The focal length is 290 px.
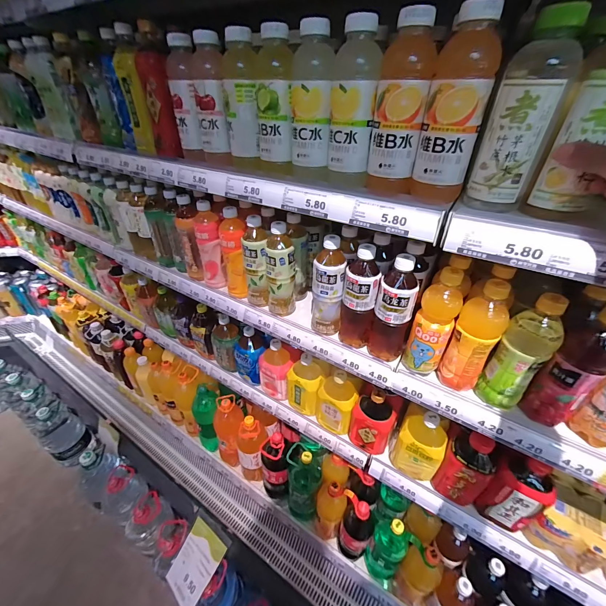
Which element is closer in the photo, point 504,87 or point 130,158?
point 504,87

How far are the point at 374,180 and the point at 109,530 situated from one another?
1614mm

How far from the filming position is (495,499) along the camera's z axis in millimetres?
575

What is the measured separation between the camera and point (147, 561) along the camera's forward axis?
1.099 m

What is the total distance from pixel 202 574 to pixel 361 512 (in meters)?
0.522

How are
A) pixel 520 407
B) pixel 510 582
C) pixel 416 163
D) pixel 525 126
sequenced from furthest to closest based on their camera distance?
pixel 510 582, pixel 520 407, pixel 416 163, pixel 525 126

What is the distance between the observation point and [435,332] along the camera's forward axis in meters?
0.467

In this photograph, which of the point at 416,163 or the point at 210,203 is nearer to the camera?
the point at 416,163

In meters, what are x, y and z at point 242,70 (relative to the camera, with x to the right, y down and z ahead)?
(-0.093, -0.358, 0.447)

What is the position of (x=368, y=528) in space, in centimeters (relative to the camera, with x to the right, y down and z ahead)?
(17.1, 59.1, 75.9)

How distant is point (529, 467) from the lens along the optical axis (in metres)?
0.532

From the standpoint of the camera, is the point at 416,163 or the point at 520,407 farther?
the point at 520,407

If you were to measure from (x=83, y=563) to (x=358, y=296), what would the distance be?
1.548m

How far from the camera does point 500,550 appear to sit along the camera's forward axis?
1.970 ft

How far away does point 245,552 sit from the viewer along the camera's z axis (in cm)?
102.5

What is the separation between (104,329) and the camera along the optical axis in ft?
4.325

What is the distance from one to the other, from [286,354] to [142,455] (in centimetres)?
98.3

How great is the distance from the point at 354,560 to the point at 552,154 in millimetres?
1079

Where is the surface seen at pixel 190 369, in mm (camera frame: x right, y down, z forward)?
(-411, 241, 1055)

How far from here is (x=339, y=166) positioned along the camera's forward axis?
42.9 cm

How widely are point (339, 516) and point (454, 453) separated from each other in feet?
1.403

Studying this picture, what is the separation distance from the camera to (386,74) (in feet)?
1.189

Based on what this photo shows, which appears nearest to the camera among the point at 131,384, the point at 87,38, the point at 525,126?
the point at 525,126
